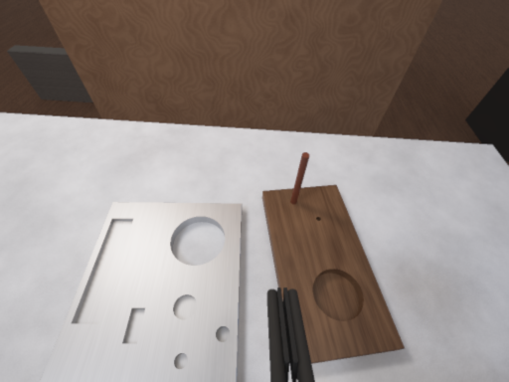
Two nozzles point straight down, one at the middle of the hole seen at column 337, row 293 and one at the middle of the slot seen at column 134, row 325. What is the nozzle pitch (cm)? approximately 16.0 centimeters
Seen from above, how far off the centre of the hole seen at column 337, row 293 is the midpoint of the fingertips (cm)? approximately 6.6 centimeters
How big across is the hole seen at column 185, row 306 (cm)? approximately 1.9 centimeters
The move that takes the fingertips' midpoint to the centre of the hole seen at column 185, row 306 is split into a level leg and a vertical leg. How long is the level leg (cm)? approximately 6.6 centimeters
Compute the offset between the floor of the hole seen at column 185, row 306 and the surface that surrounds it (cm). approximately 0.5 centimeters
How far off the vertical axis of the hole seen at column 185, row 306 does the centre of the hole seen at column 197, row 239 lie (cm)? approximately 5.8 centimeters
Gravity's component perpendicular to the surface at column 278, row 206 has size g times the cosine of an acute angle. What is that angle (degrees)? approximately 0°
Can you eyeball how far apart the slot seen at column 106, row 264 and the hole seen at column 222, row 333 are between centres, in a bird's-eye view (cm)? approximately 11.6 centimeters
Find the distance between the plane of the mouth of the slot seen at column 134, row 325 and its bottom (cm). approximately 0.5 centimeters
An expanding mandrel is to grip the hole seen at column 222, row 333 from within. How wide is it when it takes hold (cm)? approximately 1.1 centimeters
